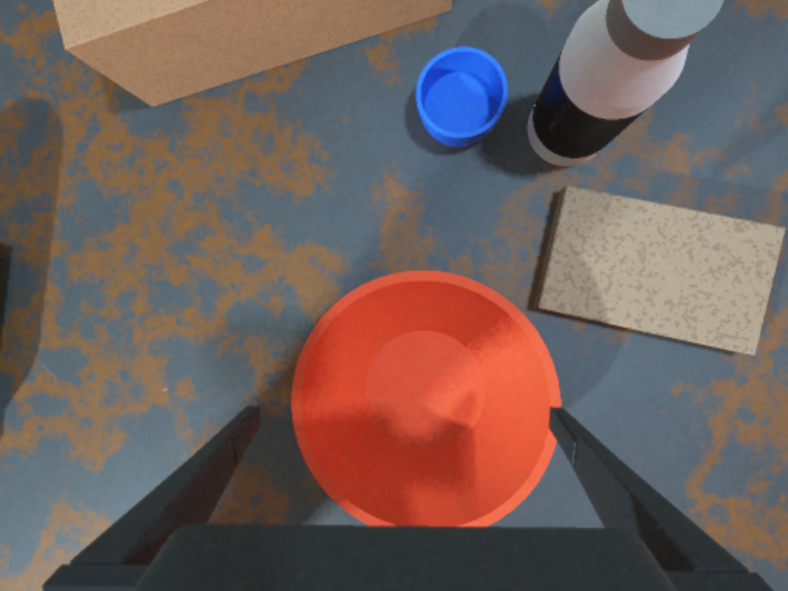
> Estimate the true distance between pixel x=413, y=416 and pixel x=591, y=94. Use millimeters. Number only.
176
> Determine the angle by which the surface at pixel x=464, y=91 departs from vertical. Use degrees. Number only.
90
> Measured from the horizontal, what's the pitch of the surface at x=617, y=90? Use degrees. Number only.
69
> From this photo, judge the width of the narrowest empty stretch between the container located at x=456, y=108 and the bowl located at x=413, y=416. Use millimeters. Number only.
71
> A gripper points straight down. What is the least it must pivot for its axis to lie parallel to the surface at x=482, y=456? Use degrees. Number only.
40
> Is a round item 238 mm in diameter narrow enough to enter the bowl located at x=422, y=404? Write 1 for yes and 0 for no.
0
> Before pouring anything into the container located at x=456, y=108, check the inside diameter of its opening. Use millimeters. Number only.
42
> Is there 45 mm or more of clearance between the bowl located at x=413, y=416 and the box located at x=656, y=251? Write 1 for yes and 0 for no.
0
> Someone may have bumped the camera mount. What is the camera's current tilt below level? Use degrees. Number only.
84
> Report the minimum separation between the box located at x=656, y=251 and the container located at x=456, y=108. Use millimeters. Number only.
48
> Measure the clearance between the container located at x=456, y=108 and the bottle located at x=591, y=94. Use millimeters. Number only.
15
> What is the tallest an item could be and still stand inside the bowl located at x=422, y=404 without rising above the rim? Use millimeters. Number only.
34
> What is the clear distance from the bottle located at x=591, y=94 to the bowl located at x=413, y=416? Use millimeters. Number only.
78
